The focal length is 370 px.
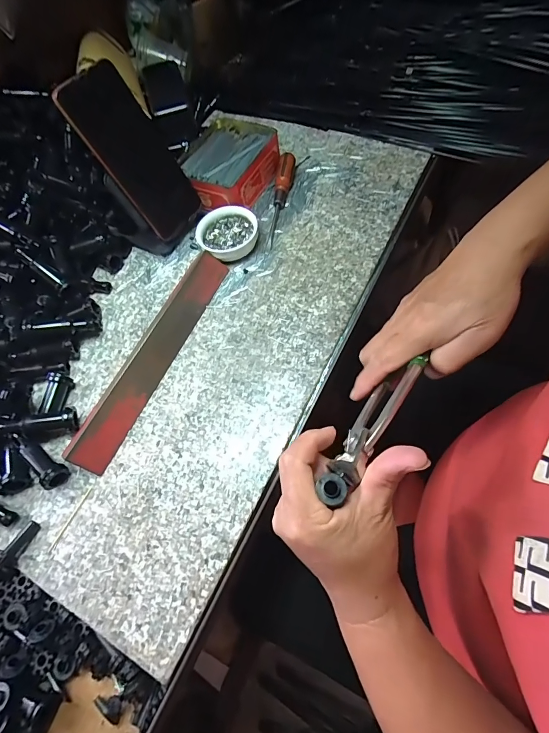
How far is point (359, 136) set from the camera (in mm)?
535

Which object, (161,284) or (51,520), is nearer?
(51,520)

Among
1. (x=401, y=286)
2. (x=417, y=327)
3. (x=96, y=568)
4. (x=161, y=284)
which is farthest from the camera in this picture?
(x=401, y=286)

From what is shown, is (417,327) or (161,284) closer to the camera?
(417,327)

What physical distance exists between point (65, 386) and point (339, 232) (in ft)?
1.165

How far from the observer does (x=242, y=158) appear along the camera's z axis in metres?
0.488

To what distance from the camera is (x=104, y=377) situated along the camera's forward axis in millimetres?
405

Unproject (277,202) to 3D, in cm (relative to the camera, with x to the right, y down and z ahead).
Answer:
(0.3, -21.0, 47.9)

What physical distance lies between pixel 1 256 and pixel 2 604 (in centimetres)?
35.9

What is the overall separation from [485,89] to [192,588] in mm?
654

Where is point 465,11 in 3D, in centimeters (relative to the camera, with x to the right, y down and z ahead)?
(24.8, -46.1, 48.7)

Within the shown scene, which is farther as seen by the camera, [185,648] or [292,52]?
[292,52]

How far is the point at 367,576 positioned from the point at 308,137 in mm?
567

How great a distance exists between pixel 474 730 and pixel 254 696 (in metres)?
0.874

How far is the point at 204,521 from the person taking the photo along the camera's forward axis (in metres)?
0.322

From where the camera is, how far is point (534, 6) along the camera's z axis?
43.6 centimetres

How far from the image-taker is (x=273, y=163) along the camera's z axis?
49.9 cm

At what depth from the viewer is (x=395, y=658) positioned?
0.738 feet

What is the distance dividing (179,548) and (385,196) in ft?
1.504

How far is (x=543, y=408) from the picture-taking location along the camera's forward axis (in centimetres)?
26.0

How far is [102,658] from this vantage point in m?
0.297

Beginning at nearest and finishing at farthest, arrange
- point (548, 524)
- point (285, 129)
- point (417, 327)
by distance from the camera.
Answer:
point (548, 524) < point (417, 327) < point (285, 129)

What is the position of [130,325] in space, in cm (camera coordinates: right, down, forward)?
(-16.6, -4.7, 43.4)
